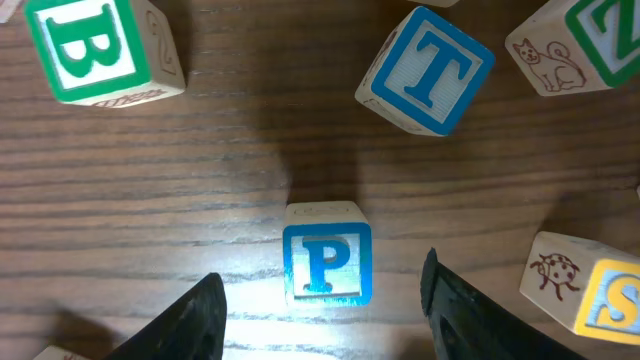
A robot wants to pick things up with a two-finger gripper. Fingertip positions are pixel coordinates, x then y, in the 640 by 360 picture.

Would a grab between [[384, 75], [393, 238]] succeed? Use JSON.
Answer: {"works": false, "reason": "slips"}

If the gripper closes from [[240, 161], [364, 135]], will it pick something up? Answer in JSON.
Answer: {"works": false, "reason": "misses"}

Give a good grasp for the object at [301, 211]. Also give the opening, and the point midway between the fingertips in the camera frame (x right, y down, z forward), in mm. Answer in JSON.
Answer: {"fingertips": [[257, 244], [387, 238]], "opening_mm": 52, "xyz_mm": [2, 25, 130]}

